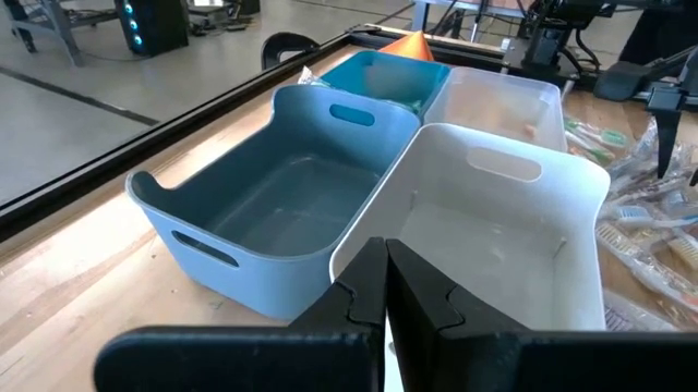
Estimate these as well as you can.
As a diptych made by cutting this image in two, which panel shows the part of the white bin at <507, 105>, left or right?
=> right
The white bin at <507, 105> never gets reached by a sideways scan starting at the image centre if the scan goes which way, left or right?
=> left
